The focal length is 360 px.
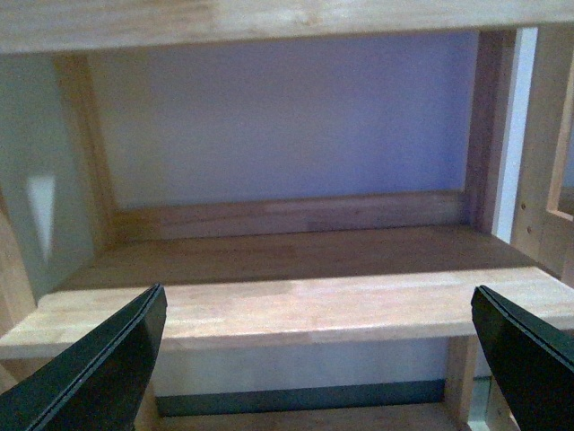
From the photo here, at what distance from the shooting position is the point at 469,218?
2.035 feet

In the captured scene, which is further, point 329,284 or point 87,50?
point 329,284

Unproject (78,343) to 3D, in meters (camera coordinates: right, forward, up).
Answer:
(-0.045, 0.076, -0.027)

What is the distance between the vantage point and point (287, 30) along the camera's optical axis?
0.883 ft

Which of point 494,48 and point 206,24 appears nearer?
point 206,24

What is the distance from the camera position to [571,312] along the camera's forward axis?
35.8 centimetres

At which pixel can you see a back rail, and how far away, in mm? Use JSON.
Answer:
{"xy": [287, 215], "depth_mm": 617}

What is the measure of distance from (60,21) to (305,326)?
33.2cm

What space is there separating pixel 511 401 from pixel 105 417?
9.3 centimetres

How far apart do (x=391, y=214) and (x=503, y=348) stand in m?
0.55

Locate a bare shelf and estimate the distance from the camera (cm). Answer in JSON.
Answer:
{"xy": [296, 310], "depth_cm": 39.3}

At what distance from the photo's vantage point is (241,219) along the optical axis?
2.029 ft

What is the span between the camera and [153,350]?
0.306 ft

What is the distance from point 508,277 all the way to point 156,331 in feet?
1.52

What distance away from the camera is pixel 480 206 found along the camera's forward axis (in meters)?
0.59

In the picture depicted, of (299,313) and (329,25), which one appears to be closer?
(329,25)

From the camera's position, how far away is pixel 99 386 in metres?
0.07

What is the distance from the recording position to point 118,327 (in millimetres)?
82

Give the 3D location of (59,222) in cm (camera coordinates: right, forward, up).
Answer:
(-33.6, 52.3, -0.4)
